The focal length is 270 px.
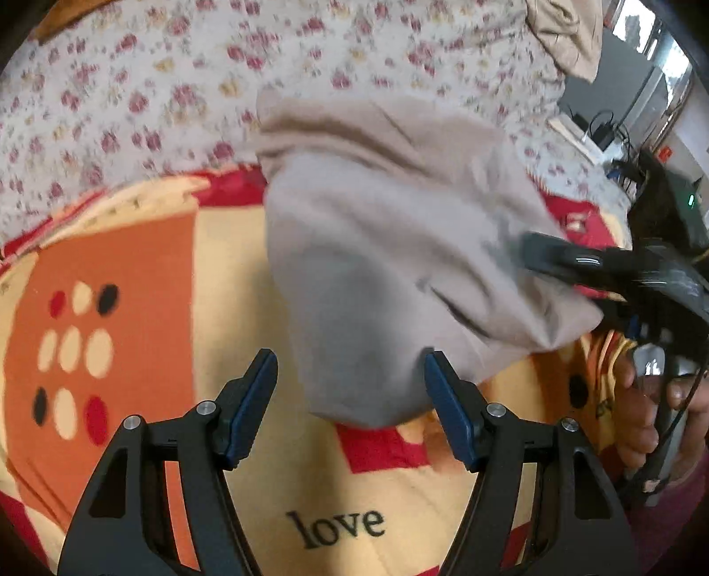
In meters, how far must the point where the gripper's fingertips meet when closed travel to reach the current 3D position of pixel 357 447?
0.060

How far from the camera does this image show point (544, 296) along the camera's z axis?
0.124 metres

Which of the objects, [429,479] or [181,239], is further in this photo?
[181,239]

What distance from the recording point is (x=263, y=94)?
0.251 m

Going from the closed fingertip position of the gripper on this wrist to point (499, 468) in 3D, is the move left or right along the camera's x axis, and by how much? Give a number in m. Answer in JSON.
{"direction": "right", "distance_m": 0.034}

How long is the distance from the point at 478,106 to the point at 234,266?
454 mm

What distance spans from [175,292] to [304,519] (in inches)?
7.20

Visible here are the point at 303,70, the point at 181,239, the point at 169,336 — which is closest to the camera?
the point at 169,336

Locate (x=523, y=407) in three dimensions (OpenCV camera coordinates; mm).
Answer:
(138, 93, 174)

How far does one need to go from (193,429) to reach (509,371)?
8.60 inches

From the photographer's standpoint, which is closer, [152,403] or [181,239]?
[152,403]

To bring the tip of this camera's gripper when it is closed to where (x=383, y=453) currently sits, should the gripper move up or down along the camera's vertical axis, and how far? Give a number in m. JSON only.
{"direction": "down", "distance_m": 0.063}

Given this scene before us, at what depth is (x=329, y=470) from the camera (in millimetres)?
133

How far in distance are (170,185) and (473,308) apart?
0.334 metres

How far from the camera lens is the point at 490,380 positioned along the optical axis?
0.184 m

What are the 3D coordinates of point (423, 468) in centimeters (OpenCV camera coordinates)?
(4.5, 11.2, 14.3)

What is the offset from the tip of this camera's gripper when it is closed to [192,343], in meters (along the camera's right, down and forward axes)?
(-0.109, 0.001, 0.033)

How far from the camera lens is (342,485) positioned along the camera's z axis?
0.129m

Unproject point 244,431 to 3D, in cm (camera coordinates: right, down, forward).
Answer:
(-3.3, 4.3, 7.2)

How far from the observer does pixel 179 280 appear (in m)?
0.189

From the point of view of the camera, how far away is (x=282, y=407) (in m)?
0.151

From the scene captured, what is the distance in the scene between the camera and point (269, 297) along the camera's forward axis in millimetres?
196

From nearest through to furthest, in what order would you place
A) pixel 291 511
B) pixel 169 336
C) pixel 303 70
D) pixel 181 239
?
pixel 291 511 < pixel 169 336 < pixel 181 239 < pixel 303 70

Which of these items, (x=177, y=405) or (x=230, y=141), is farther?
(x=230, y=141)

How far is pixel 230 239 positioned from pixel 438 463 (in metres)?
0.241

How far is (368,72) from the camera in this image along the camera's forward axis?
282mm

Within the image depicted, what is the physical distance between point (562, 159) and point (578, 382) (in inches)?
16.50
